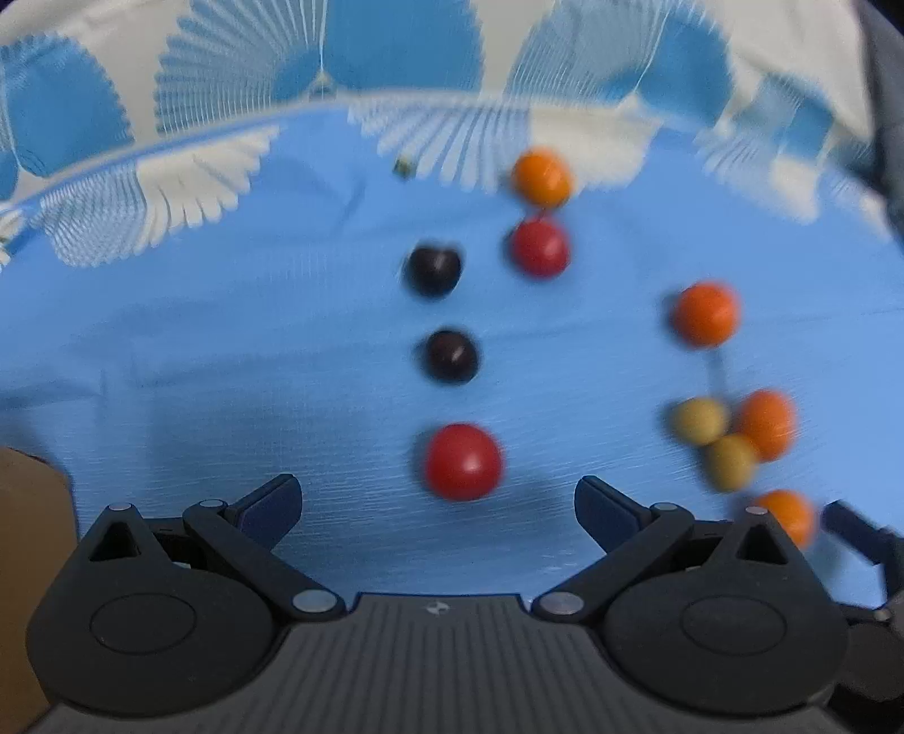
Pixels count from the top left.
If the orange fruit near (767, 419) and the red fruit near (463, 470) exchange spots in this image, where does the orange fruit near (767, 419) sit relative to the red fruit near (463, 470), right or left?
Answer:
left
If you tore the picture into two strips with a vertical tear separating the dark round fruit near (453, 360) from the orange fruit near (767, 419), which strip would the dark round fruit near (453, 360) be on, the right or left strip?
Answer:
left
